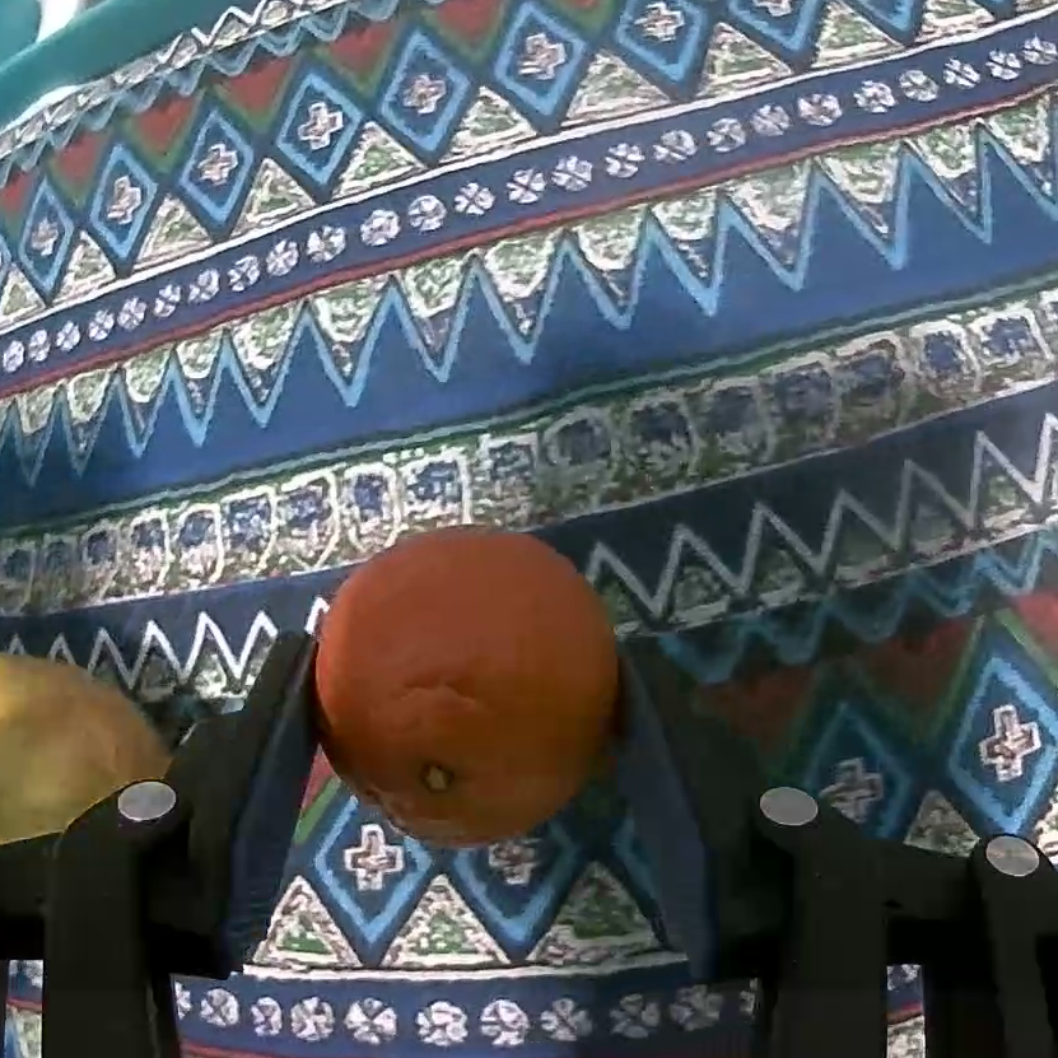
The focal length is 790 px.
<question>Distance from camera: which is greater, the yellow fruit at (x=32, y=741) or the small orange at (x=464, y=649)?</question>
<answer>the yellow fruit</answer>
